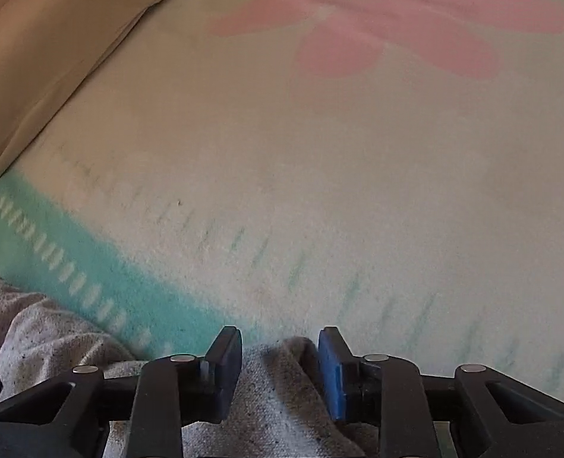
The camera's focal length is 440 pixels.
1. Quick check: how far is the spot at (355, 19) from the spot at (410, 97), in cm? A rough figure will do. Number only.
11
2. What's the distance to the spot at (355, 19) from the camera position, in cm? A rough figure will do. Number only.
32
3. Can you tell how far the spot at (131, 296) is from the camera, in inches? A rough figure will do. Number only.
10
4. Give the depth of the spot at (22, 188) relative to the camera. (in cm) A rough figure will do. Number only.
36
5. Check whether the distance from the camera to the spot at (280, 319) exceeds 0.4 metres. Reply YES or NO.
NO
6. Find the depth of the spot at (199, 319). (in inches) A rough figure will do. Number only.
9
